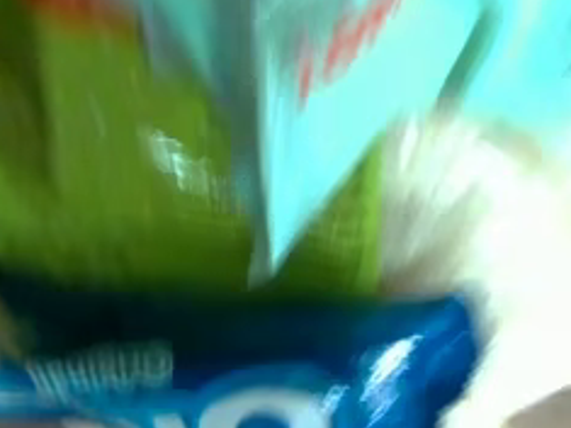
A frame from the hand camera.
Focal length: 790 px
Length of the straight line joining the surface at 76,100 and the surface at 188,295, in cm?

5.3 centimeters

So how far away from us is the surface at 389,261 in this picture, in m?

0.183 meters

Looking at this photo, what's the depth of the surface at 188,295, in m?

0.186 meters

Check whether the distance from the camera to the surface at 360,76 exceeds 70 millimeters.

yep

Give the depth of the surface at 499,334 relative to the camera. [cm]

19.3 centimeters

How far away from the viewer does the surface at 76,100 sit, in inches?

6.2 inches

